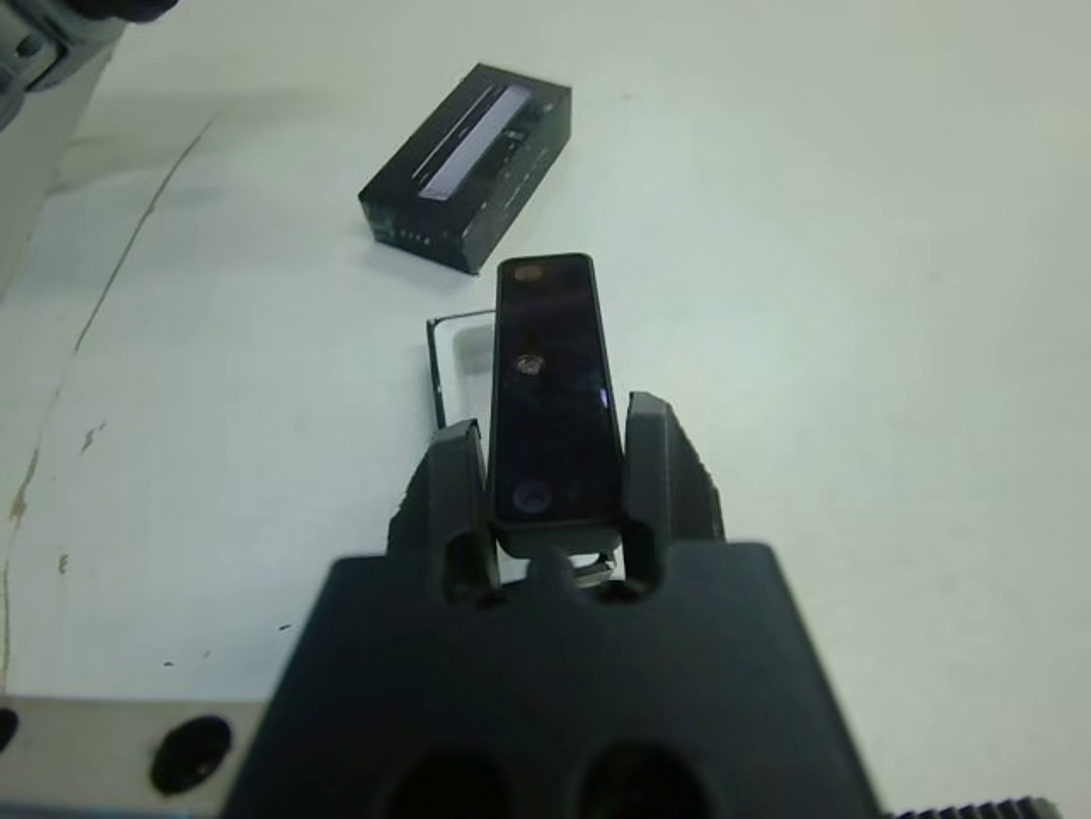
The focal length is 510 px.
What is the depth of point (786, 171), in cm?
27.6
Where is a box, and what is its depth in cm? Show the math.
Pixel: (449, 195)
Edges: (420, 127), (525, 200)
Apparent size = sqrt((525 - 420)^2 + (200 - 127)^2) = 128 px
Real size: about 5.9 cm
Distance = focal length * real size / apparent size = 510 * 5.9 / 128 = 23.5 cm
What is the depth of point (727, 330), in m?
0.226
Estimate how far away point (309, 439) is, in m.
0.197
